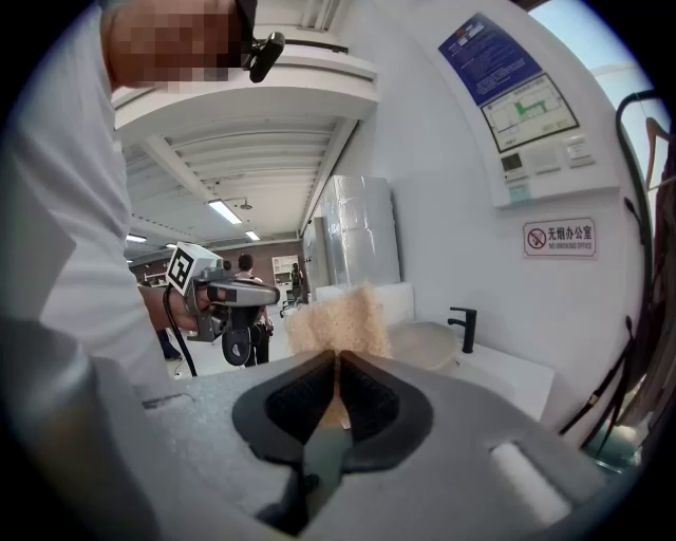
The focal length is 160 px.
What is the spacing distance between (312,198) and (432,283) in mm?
3000

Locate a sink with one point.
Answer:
(425, 343)

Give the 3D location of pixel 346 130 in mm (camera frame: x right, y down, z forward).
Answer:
(71, -1394, 1281)

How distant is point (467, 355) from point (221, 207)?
334.7cm

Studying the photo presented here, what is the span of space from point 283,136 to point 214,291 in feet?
6.818

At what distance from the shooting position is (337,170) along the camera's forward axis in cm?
190.0

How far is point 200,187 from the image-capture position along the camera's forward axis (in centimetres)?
190.7

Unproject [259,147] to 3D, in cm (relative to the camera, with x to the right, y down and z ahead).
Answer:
(-99.3, -152.4, 155.4)

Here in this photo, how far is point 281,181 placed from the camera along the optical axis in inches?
98.79

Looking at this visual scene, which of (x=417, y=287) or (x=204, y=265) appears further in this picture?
(x=417, y=287)

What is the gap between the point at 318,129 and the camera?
1.445 metres

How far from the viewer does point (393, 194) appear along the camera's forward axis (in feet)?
3.220

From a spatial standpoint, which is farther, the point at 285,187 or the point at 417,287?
the point at 285,187

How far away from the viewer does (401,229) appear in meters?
0.962

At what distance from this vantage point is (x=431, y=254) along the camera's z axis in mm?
771

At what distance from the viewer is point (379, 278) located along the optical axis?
0.941 meters

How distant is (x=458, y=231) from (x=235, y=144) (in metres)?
2.327

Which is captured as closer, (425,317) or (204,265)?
(204,265)
